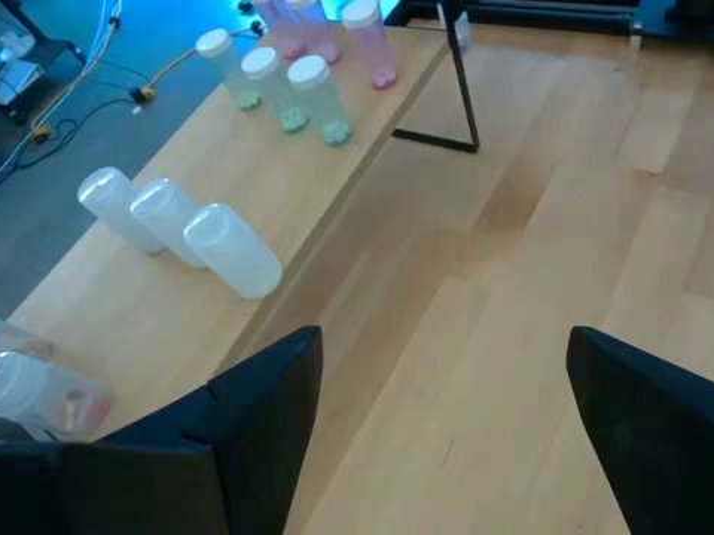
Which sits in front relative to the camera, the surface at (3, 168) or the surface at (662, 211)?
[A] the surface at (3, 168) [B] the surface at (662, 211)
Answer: [B]
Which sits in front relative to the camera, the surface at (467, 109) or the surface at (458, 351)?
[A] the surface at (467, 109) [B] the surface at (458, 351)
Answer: [B]
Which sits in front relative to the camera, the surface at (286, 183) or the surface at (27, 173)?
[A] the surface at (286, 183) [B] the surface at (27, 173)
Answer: [A]
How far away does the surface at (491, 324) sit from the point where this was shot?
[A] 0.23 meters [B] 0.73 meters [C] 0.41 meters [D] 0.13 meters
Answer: [C]
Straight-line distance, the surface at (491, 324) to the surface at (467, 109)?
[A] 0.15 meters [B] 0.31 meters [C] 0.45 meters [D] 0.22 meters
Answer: [D]
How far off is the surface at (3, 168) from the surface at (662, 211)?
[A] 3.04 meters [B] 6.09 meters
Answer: [A]
